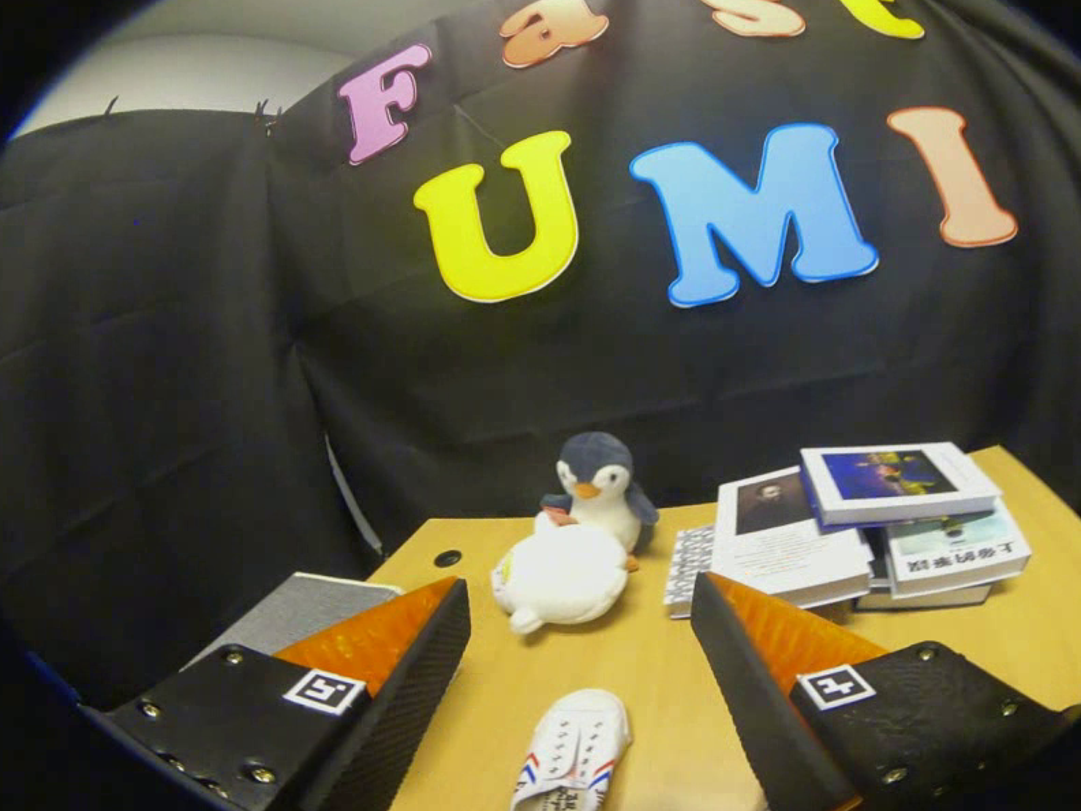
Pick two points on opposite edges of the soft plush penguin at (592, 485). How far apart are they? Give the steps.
Actual span ~ 13.5 cm
Edge pixels: (558, 475), (651, 503)
Span in pixels = sqrt((651 - 558)**2 + (503 - 475)**2) = 97 px
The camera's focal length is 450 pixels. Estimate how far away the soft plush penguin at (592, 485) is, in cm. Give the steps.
Depth = focal length * actual span / span in pixels = 450 * 13.5 / 97 = 62.6 cm
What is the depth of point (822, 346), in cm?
61.6
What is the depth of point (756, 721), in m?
0.07
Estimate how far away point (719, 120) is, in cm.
54.6
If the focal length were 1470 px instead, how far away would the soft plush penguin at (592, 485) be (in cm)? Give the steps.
Depth = focal length * actual span / span in pixels = 1470 * 13.5 / 97 = 204.6 cm
